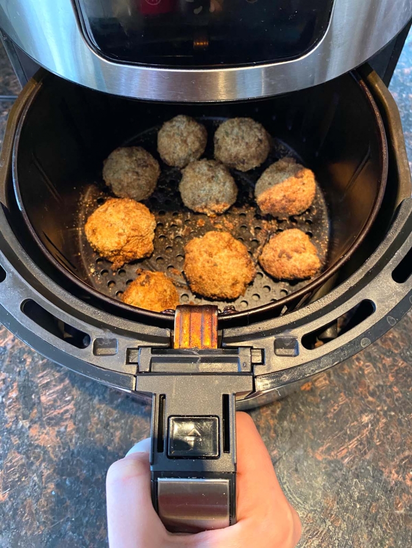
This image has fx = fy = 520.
What depth would a depth sensor at the camera report for the perforated basket bottom?
Answer:
39.1 centimeters
What depth would a depth sensor at the camera report for the basket handle at x=195, y=423?
Answer:
23.3 centimeters
Quick one: is the basket handle at x=195, y=423 under 7 centimeters wide?
Answer:
Yes
